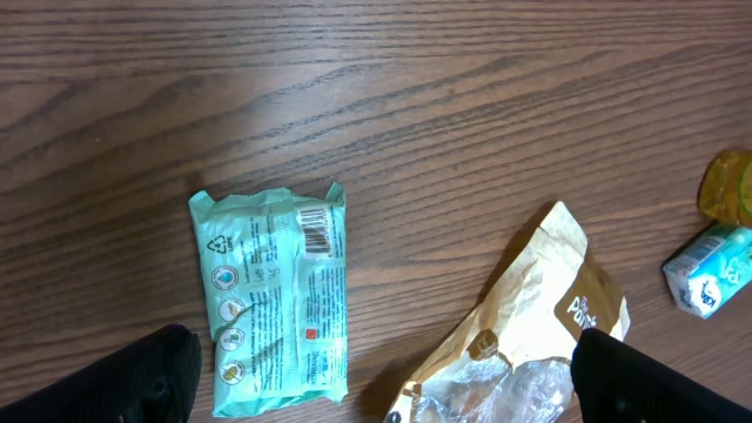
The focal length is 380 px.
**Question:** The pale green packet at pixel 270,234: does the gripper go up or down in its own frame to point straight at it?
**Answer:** down

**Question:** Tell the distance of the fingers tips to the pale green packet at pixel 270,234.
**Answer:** 0.113 m

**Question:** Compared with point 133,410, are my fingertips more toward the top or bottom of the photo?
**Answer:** top

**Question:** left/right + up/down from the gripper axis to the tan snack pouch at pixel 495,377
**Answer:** right: 0.081 m, then down: 0.143 m

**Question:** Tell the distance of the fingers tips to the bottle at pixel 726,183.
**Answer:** 0.355 m

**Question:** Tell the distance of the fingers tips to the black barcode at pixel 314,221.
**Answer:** 0.114 m

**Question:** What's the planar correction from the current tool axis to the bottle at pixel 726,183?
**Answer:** right: 0.282 m, then down: 0.041 m

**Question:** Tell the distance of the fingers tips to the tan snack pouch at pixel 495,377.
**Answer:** 0.199 m

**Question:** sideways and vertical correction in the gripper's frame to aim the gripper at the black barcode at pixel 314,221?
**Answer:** left: 0.032 m, then down: 0.020 m

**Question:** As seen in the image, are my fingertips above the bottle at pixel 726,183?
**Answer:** no

